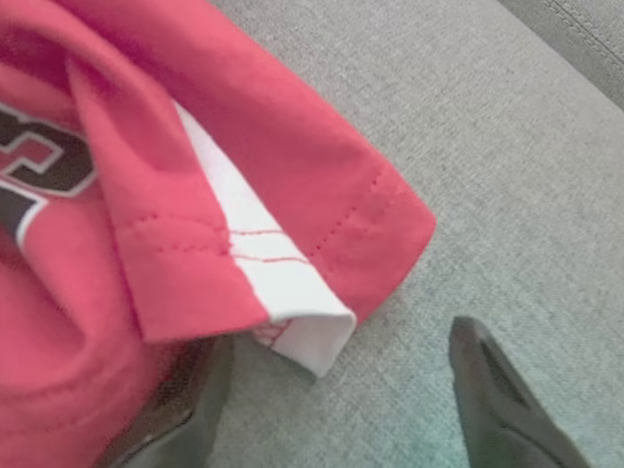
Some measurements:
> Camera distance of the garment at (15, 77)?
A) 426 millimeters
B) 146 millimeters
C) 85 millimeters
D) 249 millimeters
C
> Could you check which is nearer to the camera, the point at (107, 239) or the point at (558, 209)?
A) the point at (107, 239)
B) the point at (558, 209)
A
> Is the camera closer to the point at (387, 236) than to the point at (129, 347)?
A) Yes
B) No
B
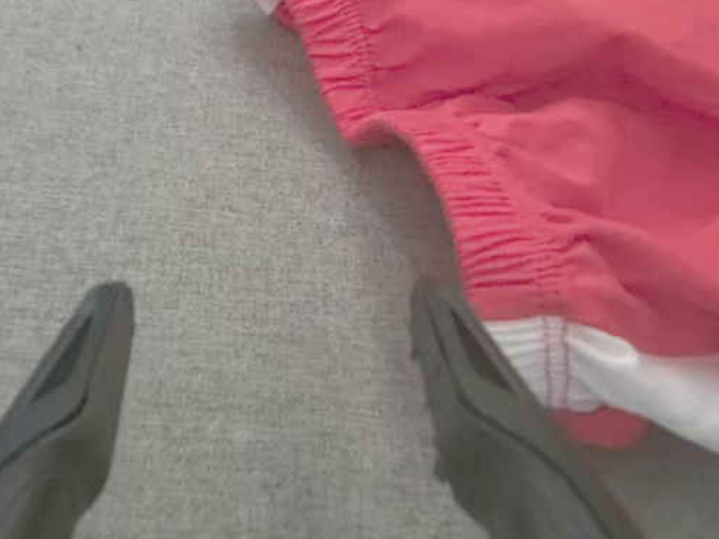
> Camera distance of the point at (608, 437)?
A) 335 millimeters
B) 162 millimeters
B
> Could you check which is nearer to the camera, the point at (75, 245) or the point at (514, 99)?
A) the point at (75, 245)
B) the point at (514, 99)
A
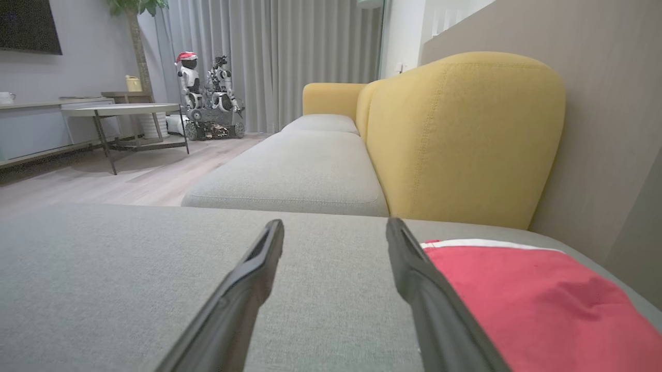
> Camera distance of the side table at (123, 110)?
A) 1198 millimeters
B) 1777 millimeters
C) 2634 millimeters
B
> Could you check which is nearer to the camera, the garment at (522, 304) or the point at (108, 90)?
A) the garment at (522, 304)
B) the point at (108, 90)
A
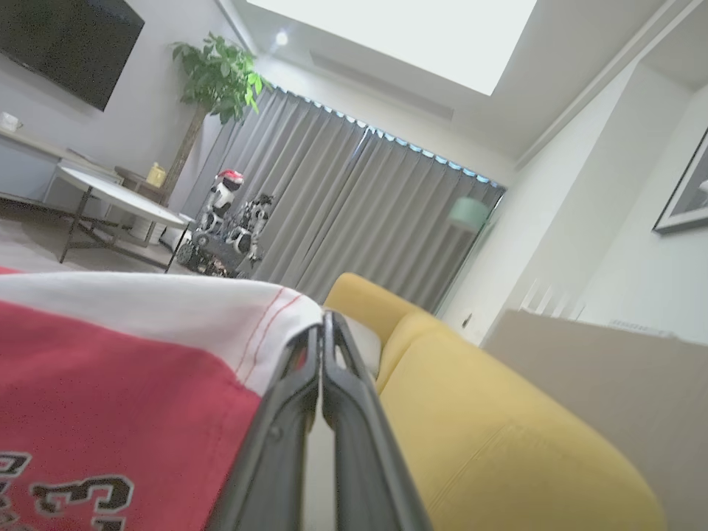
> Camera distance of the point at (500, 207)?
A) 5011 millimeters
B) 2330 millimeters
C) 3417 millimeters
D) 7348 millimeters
C
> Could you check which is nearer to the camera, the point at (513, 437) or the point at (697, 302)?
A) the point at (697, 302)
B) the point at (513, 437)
B
